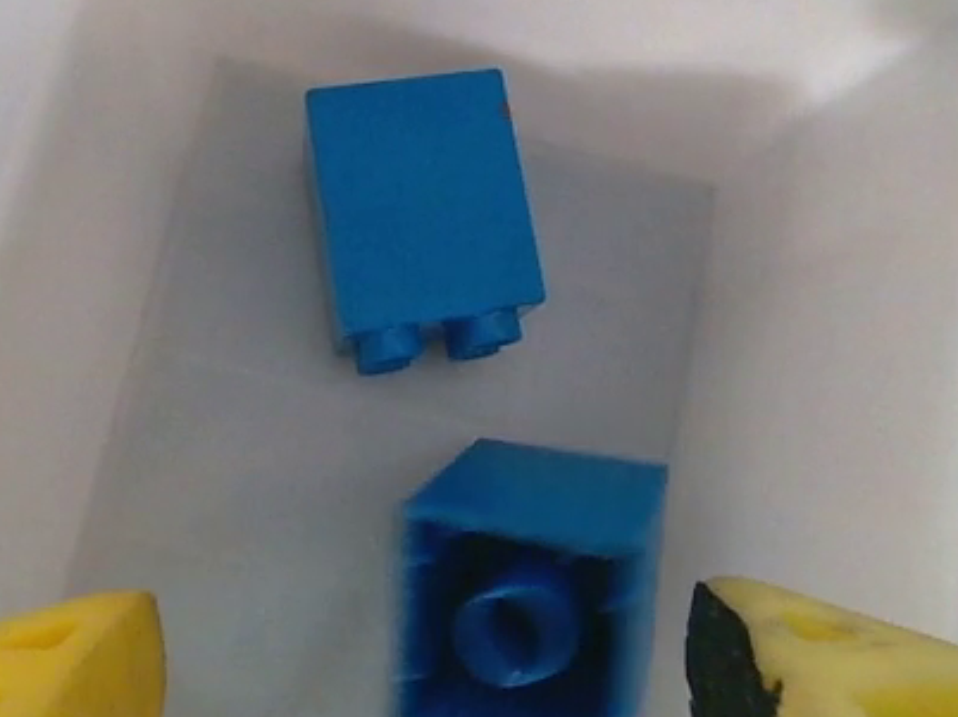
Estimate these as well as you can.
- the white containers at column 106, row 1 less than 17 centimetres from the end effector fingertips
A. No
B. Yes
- B
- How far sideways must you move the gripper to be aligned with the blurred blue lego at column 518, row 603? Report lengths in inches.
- 0.5 inches right
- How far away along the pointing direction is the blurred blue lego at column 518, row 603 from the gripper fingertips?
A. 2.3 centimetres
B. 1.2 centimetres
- A
